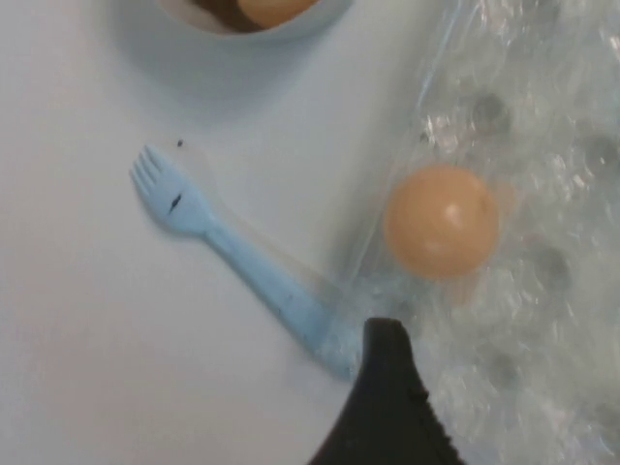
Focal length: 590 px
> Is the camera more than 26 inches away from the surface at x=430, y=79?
No
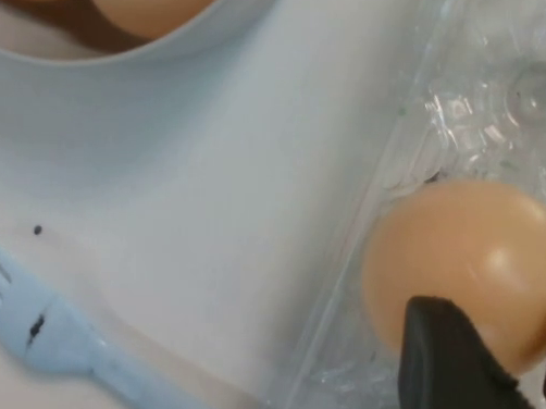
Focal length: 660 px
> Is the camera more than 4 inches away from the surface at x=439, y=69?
Yes
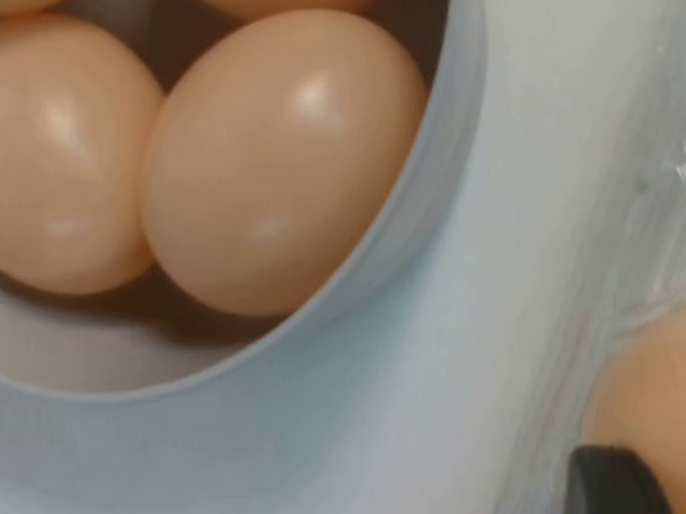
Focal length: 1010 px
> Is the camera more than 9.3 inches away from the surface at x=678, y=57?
No
